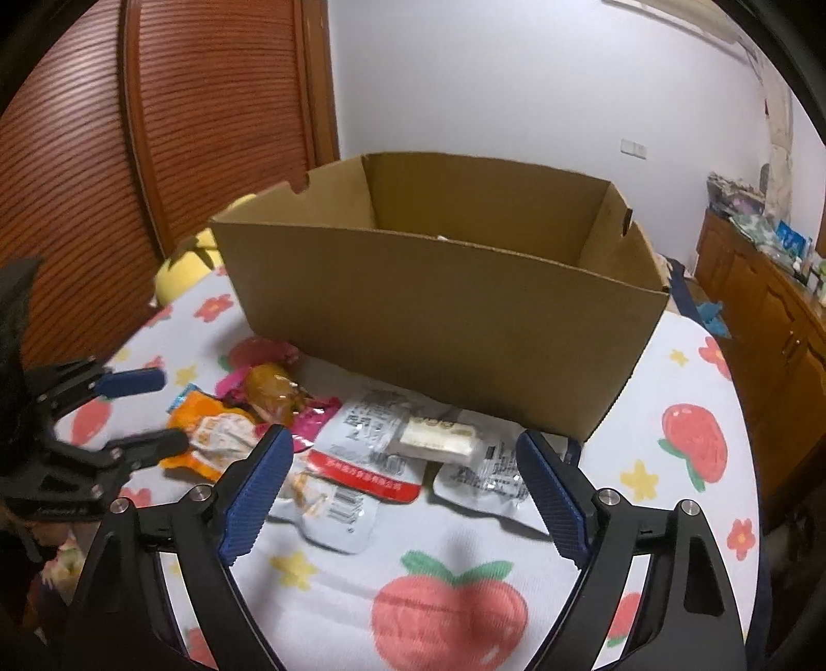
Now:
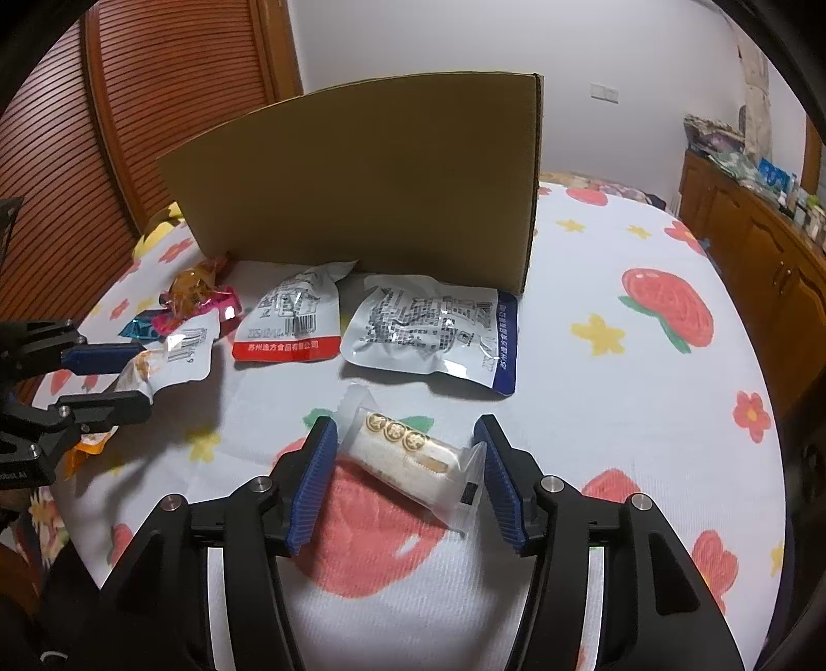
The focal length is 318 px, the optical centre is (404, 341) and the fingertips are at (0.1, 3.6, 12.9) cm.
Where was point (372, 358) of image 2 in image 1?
[459, 496]
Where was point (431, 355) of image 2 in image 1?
[508, 500]
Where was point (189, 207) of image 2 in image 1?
[245, 282]
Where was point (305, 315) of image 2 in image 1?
[393, 455]
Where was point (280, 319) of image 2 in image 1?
[369, 447]
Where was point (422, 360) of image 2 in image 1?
[500, 503]
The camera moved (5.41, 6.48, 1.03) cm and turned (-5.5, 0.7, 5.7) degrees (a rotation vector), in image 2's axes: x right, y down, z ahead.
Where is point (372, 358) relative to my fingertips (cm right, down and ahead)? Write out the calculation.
Same point in image 1: (459, 496)
Lens distortion: too large to triangulate
Depth by eye ~ 14.7 cm
Right of the camera = (x - centre x) * depth / focal length = (372 - 404) * 14.7 / 318 = -1.5 cm
Down from the camera = (y - centre y) * depth / focal length = (358 - 341) * 14.7 / 318 = 0.8 cm
From the fingertips = (right, down, depth) - fingertips = (-1.5, 0.8, 14.7) - (0.1, 3.6, 12.9) = (-1.6, -2.8, 1.8) cm
Between the fingers? no
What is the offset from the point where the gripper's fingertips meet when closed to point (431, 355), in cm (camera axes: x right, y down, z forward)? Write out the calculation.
Same point in image 1: (508, 500)
Lens distortion: too large to triangulate
Depth by eye ~ 14.1 cm
Right of the camera = (x - centre x) * depth / focal length = (431 - 404) * 14.1 / 318 = 1.2 cm
Down from the camera = (y - centre y) * depth / focal length = (355 - 341) * 14.1 / 318 = 0.6 cm
From the fingertips = (right, down, depth) - fingertips = (1.2, 0.6, 14.1) - (0.1, 3.6, 12.9) = (1.1, -3.0, 1.2) cm
Between the fingers? no
